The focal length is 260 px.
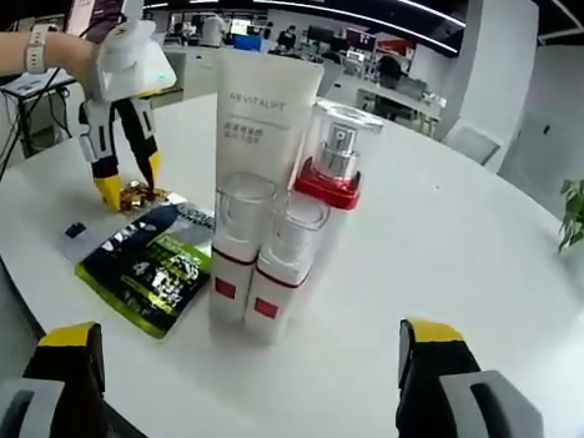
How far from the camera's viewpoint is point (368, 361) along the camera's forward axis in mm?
196

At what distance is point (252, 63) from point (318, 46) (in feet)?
17.033

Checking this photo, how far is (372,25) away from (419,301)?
5486 millimetres

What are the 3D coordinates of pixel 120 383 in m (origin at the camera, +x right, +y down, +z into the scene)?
(-0.114, 0.119, 0.129)

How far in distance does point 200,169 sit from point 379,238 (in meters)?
0.277

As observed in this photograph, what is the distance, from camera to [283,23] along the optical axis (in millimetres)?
4213

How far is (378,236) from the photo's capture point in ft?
1.116

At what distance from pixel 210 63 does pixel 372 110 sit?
2057 millimetres

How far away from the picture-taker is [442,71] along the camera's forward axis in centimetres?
405.9

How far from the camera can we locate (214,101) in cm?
70.8

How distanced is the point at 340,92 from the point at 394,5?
3645 mm

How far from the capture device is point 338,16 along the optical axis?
3.977 meters

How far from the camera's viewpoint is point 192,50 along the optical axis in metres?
2.404

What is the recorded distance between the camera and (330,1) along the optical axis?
12.425ft

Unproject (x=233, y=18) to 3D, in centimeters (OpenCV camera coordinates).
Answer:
(-100.6, -407.2, 412.4)

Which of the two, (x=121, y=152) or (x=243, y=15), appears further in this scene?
(x=243, y=15)

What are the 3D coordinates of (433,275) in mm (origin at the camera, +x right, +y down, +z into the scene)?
(185, 72, 301)

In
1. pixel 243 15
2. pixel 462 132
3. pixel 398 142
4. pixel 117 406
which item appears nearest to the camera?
pixel 117 406

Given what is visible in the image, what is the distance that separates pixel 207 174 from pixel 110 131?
0.553 feet

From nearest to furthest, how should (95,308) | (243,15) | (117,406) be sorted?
(117,406) → (95,308) → (243,15)

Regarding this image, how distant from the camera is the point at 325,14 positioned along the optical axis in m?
3.995

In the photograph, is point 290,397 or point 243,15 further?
point 243,15

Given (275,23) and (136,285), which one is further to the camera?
(275,23)
